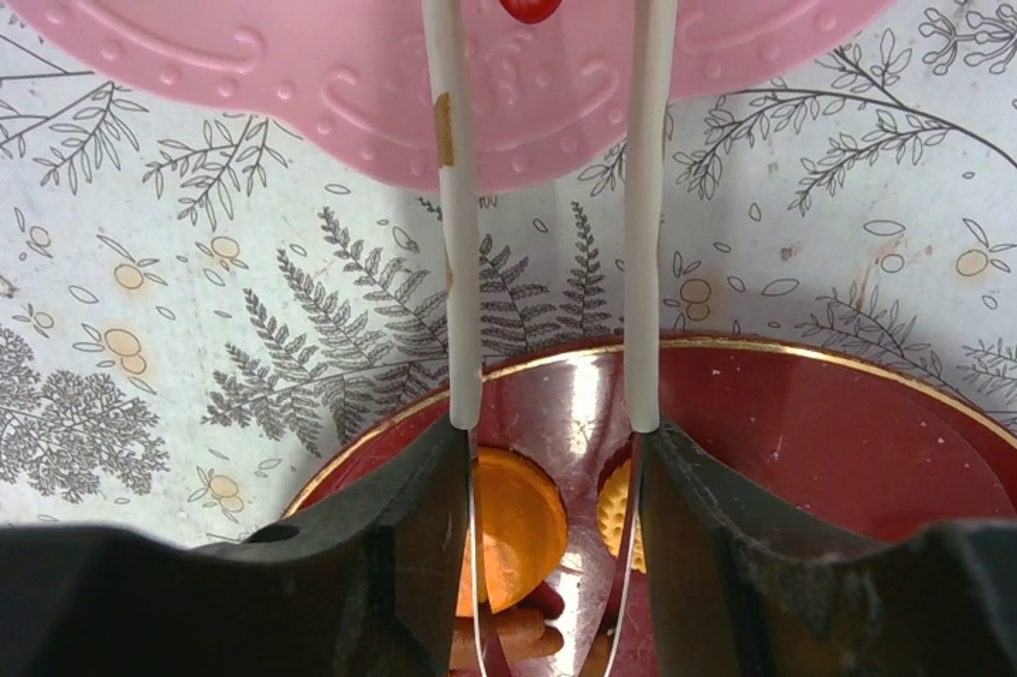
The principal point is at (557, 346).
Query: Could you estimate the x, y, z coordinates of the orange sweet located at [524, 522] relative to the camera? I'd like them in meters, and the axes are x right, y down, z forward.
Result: [-0.011, 0.056, 0.195]
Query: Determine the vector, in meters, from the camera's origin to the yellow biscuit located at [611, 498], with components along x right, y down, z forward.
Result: [0.017, 0.049, 0.197]
